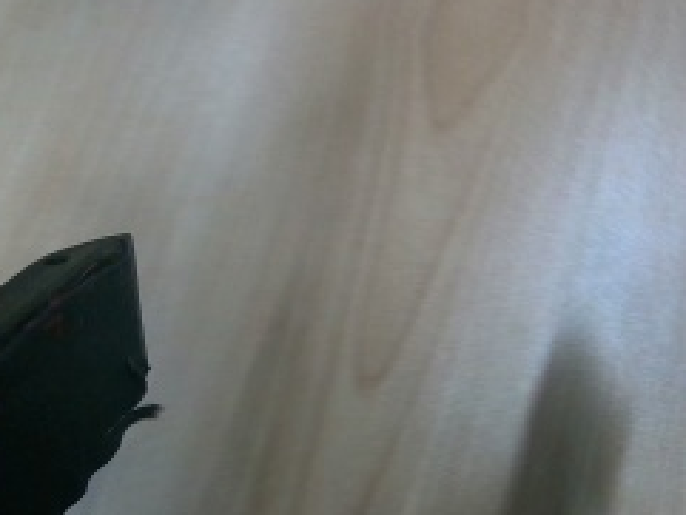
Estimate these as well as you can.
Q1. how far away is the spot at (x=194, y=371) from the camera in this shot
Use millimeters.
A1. ~126 mm

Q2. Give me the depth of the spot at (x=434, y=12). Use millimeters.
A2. ~146 mm

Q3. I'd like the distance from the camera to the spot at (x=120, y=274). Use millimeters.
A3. ~76 mm

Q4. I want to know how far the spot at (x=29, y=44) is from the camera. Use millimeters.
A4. ~147 mm

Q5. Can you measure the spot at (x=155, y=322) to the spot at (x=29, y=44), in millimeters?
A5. ~75 mm

